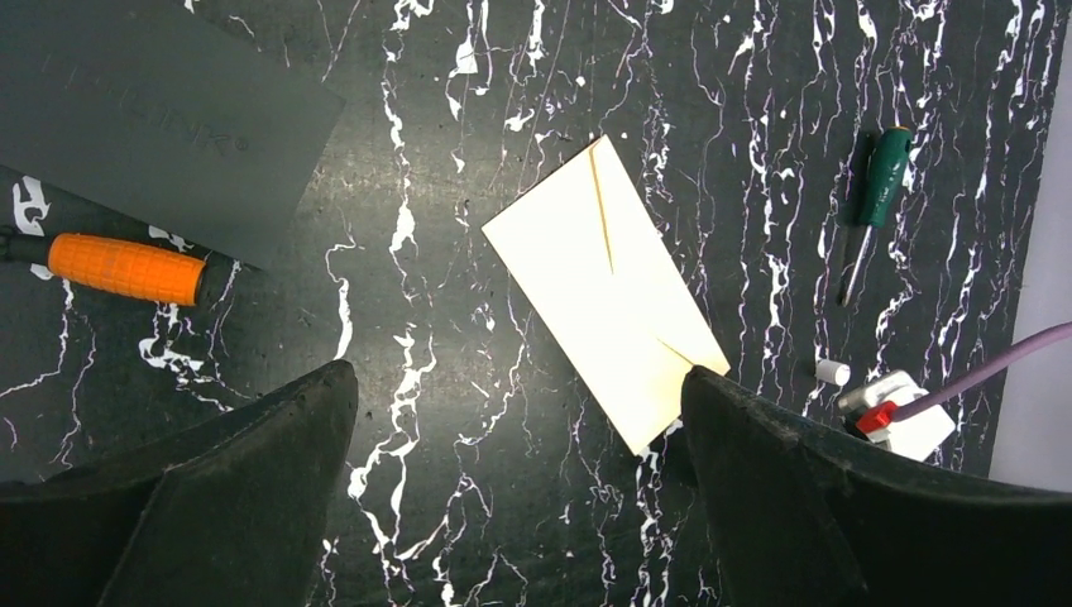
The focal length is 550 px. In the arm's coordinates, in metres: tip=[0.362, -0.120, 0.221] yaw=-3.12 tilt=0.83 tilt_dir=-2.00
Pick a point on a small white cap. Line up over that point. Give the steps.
Small white cap: pixel (832, 372)
Going straight down, the gripper lands at: (378, 293)
Gap right in the image ≈ 0.395 m
Gap up in the image ≈ -0.091 m
Image right, in the arm's axes = (cos(yaw), sin(yaw)) = (cos(-3.12), sin(-3.12)) = (-1.000, -0.022)
Image up, in the arm's axes = (-sin(yaw), cos(yaw)) = (0.022, -1.000)
Move = gap right × image right + gap up × image up = 0.395 × (-1.000, -0.022) + (-0.091) × (0.022, -1.000) = (-0.397, 0.082) m
New position = tip + move = (0.362, -0.120) + (-0.397, 0.082) = (-0.035, -0.038) m
Length of the move = √((-0.397)² + 0.082²) = 0.405 m
Already lined up (within 0.02 m)? 0.405 ≥ 0.02, so no
